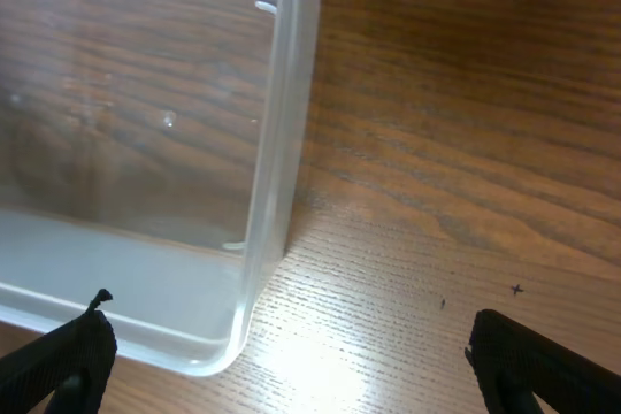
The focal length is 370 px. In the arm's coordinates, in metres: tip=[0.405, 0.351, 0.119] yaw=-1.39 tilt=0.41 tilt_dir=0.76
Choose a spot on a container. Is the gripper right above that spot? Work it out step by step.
Container: at (116, 107)
Spot straight below the gripper: (341, 246)
Error right in the picture ≈ -0.148 m
Error up in the picture ≈ 0.085 m
Picture right, in the arm's axes = (cos(yaw), sin(yaw)) = (cos(-1.39), sin(-1.39)) = (0.180, -0.984)
Picture up, in the arm's axes = (-sin(yaw), cos(yaw)) = (0.984, 0.180)
Move = error right × picture right + error up × picture up = -0.148 × (0.180, -0.984) + 0.085 × (0.984, 0.180) = (0.057, 0.161) m
New position = tip + move = (0.405, 0.351) + (0.057, 0.161) = (0.462, 0.512) m
Length of the move = √(0.057² + 0.161²) = 0.171 m
Lined up (within 0.02 m)? 0.171 ≥ 0.02, so no
